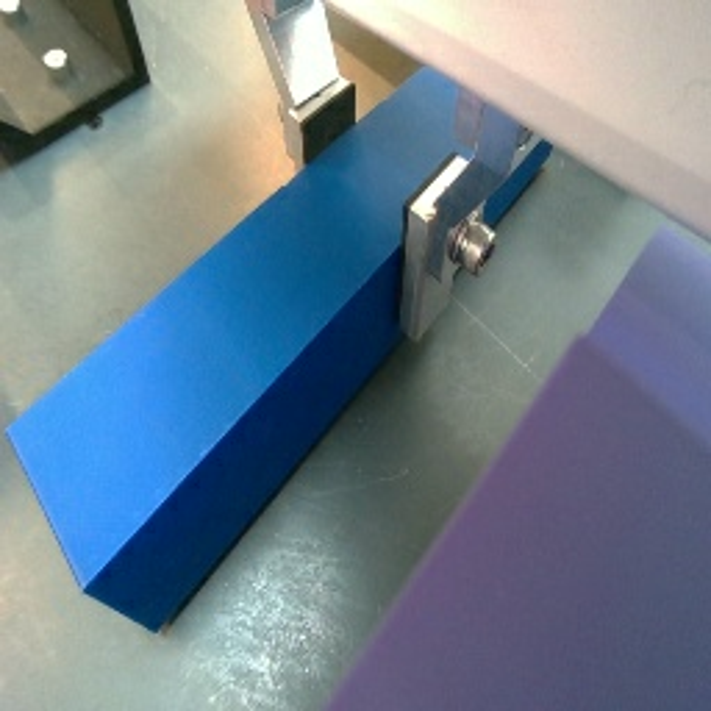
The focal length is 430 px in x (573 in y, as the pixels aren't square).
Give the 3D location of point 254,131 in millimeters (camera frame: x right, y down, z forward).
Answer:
(-43, -77, 198)

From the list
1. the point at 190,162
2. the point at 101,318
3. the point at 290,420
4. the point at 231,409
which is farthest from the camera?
the point at 190,162

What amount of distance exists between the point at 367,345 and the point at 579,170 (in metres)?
0.12

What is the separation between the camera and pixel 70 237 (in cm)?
17.0

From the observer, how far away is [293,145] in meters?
0.16

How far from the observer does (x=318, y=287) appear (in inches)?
5.08

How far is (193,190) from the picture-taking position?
0.18 m

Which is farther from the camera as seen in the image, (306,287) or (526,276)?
(526,276)

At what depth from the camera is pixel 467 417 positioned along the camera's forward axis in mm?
142

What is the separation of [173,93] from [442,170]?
0.15 metres

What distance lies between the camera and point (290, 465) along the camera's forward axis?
13.9 cm

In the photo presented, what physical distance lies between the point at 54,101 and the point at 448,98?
176mm

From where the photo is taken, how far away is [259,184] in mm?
184

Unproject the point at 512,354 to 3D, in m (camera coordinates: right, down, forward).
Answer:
(0.058, 0.000, 0.153)

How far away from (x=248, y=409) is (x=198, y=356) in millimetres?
20

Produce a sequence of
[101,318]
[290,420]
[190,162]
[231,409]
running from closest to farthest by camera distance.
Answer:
[231,409] → [290,420] → [101,318] → [190,162]

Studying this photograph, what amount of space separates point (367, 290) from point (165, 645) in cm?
9.3

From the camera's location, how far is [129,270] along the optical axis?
6.44 inches

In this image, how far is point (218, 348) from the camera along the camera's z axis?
0.12 meters

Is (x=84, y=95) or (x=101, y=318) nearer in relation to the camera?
(x=101, y=318)

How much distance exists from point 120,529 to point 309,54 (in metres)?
0.13

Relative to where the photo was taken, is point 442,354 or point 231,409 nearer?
point 231,409

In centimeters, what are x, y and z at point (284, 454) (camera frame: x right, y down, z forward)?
(-2.0, 2.4, 14.0)
